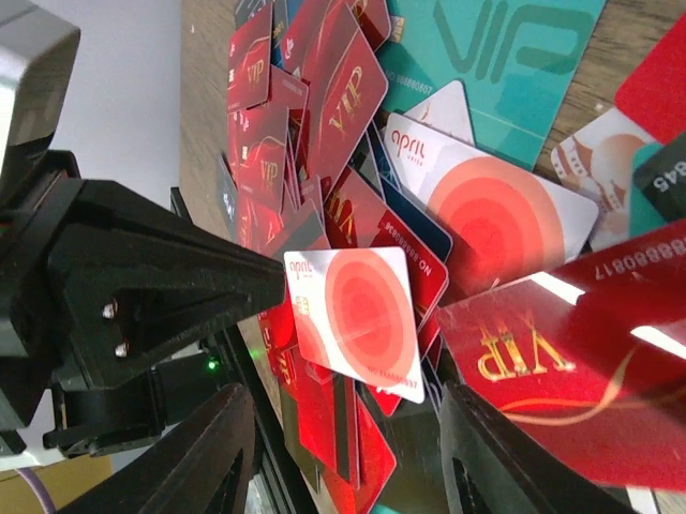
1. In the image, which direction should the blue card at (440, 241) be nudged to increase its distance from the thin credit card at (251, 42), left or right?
Right
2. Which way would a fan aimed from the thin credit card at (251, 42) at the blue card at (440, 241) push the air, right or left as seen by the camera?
Right
